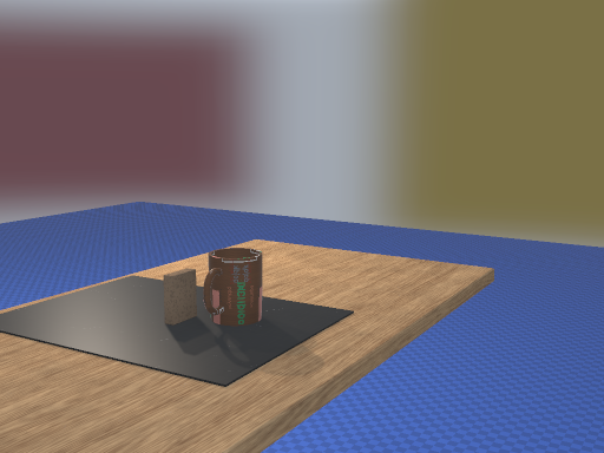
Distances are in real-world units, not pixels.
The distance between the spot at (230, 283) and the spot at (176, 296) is 0.080 metres.
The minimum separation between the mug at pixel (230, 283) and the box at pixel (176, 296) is 0.020 metres.
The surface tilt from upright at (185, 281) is 0 deg.
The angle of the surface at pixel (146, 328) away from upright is 90 deg.
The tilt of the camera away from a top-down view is 80 deg.
